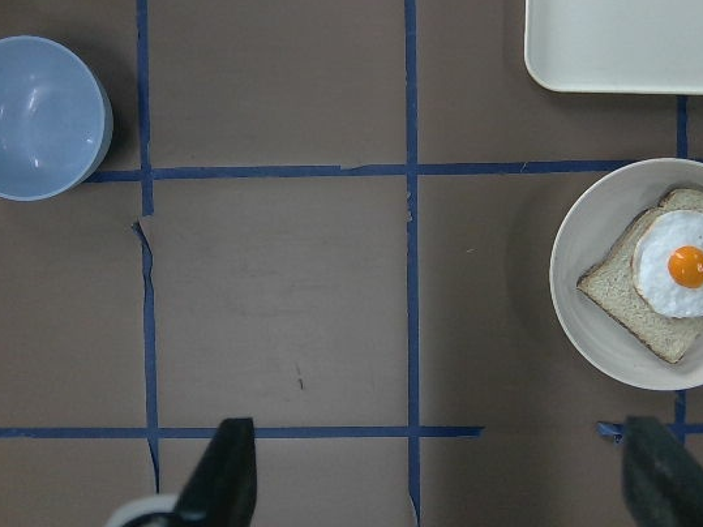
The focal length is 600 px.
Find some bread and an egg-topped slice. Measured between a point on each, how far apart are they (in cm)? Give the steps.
Bread: pixel (608, 282), depth ≈ 52.1 cm
Egg-topped slice: pixel (686, 260), depth ≈ 50.7 cm
Offset across the image ≈ 6.4 cm
Depth offset = 52.1 - 50.7 = 1.4 cm
Total distance = √(offset across the image² + depth offset²) = √(6.4² + 1.4²) = 6.6 cm
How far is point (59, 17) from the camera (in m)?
0.542
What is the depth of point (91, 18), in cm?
54.2
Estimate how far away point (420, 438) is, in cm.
54.9
